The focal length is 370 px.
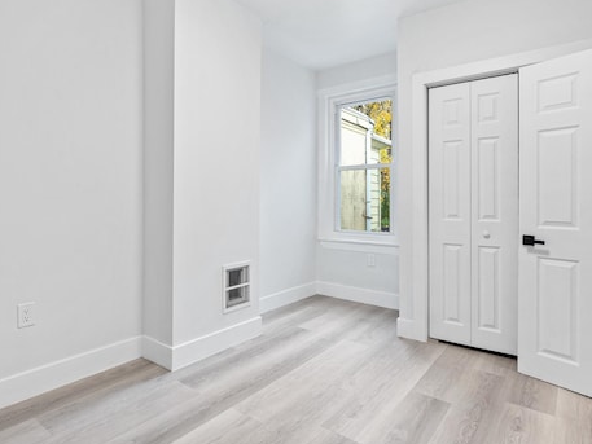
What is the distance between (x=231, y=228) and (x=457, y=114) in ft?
6.37

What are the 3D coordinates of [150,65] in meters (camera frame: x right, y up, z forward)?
(-0.99, 1.11, 2.70)

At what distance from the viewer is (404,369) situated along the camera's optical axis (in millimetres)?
2439

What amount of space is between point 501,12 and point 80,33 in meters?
2.79

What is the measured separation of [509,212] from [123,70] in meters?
2.86

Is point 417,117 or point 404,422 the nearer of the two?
point 404,422

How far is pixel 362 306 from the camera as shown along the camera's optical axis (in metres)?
3.84

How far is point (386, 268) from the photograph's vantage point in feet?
12.3

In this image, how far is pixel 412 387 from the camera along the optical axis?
7.26 ft

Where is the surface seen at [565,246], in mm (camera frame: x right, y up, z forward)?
(1629, -149, 2044)

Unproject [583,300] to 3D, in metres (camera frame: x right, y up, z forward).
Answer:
(1.68, -0.46, 1.98)

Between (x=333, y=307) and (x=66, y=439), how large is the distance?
238cm

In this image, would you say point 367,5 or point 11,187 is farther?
point 367,5

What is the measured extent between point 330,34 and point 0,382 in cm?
336

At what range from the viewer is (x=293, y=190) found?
13.2 ft

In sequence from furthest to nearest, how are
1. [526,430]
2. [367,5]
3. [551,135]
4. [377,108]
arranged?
[377,108] → [367,5] → [551,135] → [526,430]

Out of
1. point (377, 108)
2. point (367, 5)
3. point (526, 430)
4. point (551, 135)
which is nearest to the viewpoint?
point (526, 430)

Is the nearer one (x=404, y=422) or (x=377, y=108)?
(x=404, y=422)

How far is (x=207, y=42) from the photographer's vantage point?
8.83 ft

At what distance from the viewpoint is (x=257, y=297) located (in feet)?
10.3

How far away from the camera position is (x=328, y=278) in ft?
13.9

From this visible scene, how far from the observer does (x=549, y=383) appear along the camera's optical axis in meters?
2.14

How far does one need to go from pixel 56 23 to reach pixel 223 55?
0.99 metres
